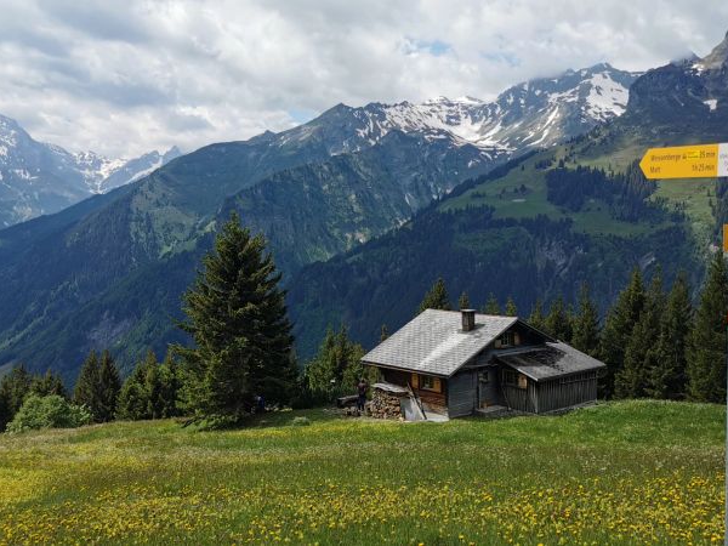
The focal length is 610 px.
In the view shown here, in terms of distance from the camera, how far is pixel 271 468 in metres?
22.1

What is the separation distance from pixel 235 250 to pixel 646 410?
30149 millimetres

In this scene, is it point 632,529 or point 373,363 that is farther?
point 373,363

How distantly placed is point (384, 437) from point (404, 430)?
3.40 m

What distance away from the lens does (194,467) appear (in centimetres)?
2315

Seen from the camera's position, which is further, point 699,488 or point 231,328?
point 231,328

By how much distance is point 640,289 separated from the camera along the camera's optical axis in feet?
240

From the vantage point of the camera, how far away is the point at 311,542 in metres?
12.7

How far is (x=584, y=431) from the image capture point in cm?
3322

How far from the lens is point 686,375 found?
6686 cm

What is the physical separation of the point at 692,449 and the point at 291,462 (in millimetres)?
16152

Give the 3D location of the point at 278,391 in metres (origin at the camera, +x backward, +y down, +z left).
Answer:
(-48.14, 9.45, 6.86)

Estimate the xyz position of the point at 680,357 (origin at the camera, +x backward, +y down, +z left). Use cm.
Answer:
(-6780, 929, -3464)

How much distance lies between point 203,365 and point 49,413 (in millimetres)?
22170

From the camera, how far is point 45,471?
25.0 m

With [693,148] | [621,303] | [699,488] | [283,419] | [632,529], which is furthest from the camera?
[621,303]

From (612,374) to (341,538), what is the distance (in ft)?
222

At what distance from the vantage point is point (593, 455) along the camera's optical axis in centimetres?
2260

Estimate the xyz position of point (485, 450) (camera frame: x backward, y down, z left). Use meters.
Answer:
(-25.00, 7.29, -4.97)

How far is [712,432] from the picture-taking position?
31997mm

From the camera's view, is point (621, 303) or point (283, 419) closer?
point (283, 419)

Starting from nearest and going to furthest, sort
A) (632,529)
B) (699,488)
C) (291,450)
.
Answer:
(632,529) < (699,488) < (291,450)

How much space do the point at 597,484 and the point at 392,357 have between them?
31.7 m
